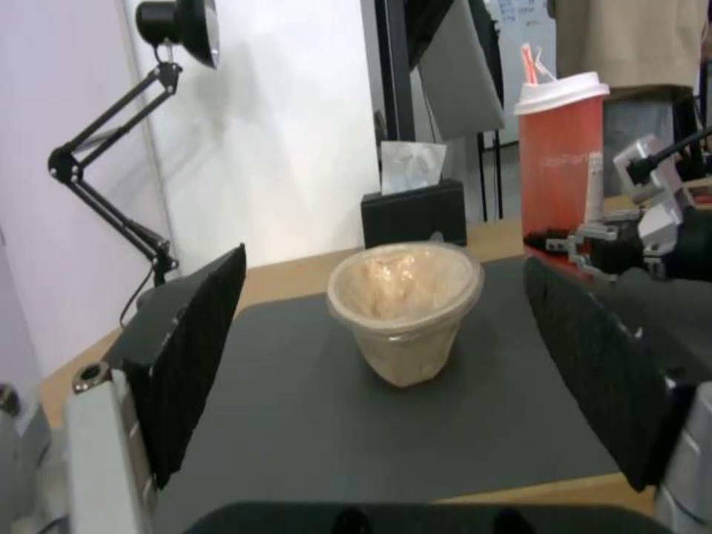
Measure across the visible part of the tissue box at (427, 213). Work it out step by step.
True size ≈ 19.3 cm
Edge pixels: (361, 214), (464, 213)
Size in pixels = √((464 − 361)² + (214 − 213)²) = 103 px
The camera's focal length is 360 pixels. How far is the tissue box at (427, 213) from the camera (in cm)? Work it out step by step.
Distance = focal length × true size ÷ size in pixels = 360 × 19.3 ÷ 103 = 67.5 cm
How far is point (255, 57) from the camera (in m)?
0.80
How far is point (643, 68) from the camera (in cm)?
100.6
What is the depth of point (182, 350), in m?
0.09
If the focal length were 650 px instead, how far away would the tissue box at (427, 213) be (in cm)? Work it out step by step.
Distance = focal length × true size ÷ size in pixels = 650 × 19.3 ÷ 103 = 121.8 cm
